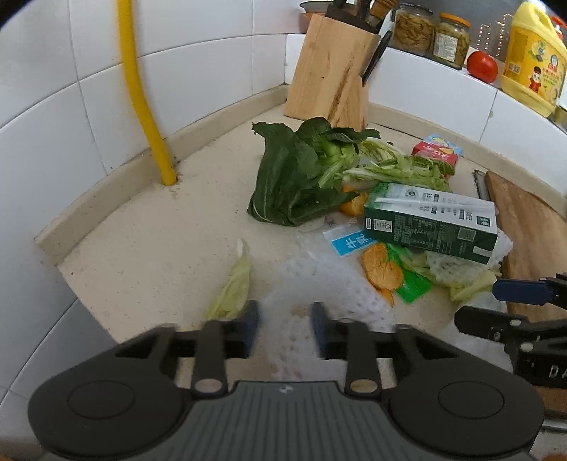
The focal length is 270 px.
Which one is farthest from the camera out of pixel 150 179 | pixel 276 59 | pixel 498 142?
pixel 276 59

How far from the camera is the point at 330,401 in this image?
0.054 meters

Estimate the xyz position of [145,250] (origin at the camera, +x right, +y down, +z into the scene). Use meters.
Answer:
(-0.141, 0.004, 0.243)

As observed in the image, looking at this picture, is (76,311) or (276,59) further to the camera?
(276,59)

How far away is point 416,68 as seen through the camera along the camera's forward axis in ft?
1.236

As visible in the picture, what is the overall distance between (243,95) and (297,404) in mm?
506

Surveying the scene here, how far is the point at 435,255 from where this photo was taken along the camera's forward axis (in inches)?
8.59

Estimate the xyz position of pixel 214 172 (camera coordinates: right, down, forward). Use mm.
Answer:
(-94, -99, 338)

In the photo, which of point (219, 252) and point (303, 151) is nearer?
point (219, 252)

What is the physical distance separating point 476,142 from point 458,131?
0.151 feet

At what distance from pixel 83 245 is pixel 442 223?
37.6 cm

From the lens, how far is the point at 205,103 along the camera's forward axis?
1.197 ft

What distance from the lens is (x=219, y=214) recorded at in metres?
0.282

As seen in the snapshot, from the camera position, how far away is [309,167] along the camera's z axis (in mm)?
277

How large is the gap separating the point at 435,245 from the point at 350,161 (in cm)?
13.4

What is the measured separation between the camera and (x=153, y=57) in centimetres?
24.0

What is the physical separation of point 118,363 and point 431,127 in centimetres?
57.3

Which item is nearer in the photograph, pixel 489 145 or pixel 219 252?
pixel 219 252

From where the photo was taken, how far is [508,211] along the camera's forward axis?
27.9 centimetres

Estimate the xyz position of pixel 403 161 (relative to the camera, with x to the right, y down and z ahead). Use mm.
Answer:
(127, -90, 251)

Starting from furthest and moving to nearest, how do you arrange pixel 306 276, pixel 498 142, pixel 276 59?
pixel 276 59 > pixel 498 142 > pixel 306 276

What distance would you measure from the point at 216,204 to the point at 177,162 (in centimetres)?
12.6

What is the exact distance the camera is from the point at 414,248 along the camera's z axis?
23.9 centimetres
